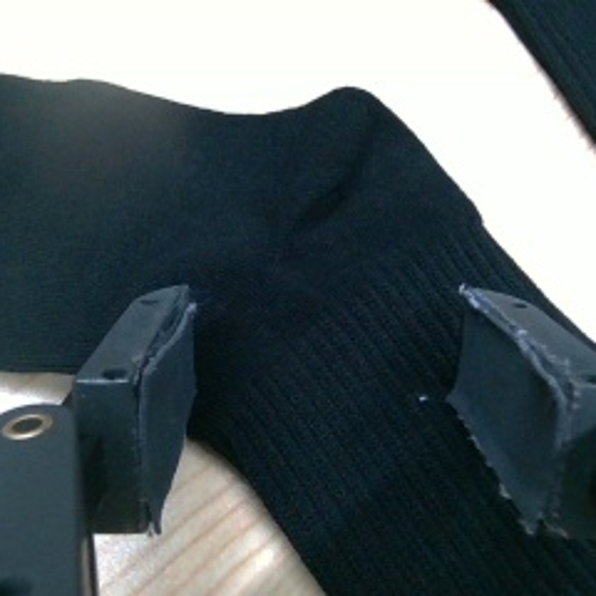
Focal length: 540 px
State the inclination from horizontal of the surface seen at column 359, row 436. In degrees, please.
3°.
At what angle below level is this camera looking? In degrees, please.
62°.
